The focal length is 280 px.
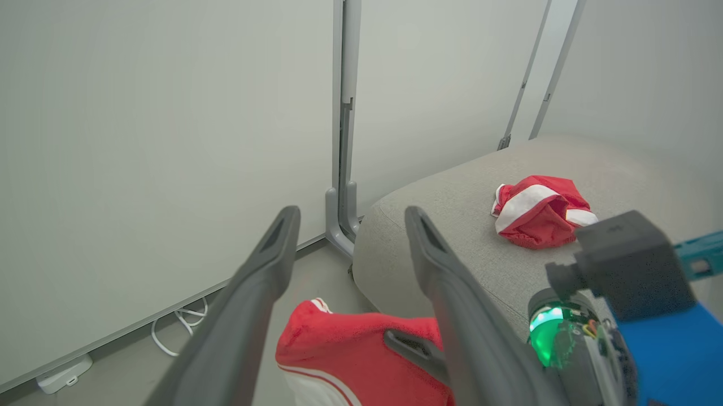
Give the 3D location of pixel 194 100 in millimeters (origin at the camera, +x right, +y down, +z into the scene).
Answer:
(-309, -174, 505)

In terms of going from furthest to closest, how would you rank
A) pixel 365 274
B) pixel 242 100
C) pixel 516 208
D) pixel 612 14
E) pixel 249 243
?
pixel 612 14 > pixel 249 243 > pixel 365 274 > pixel 242 100 > pixel 516 208

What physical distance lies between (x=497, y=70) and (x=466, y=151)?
0.359 metres

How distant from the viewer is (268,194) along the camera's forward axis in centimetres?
70.1

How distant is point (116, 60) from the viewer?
0.410 meters

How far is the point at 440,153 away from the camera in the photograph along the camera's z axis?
115.2 centimetres

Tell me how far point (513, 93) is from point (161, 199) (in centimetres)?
146.0

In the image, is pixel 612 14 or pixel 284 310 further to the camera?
pixel 612 14

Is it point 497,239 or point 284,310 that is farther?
point 284,310

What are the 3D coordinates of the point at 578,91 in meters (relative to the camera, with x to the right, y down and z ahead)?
(0.929, -0.442, 1.153)

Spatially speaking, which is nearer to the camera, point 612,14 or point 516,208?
point 516,208

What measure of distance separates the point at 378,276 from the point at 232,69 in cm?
50.8

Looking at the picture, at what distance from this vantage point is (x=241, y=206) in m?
0.665

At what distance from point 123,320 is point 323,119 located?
2.131 ft

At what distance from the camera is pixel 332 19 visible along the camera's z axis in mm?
614

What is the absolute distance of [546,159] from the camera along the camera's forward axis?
30.67 inches

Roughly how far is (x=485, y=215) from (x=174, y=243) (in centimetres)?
65.4

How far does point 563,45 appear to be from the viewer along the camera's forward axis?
1131mm

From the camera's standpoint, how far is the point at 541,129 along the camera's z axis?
1.322 metres

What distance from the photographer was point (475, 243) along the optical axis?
1.557 feet

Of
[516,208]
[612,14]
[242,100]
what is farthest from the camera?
[612,14]

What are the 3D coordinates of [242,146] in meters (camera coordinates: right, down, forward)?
(-0.259, -0.104, 0.605)

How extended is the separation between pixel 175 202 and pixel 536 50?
1.501 meters
